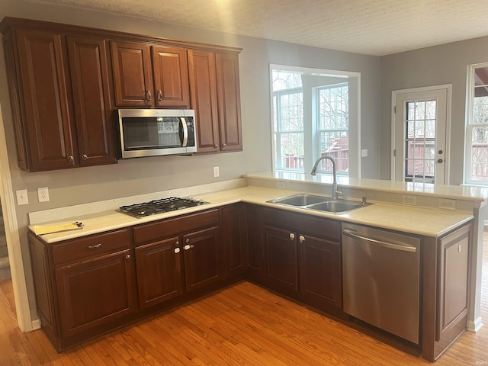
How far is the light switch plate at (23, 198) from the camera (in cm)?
291.6
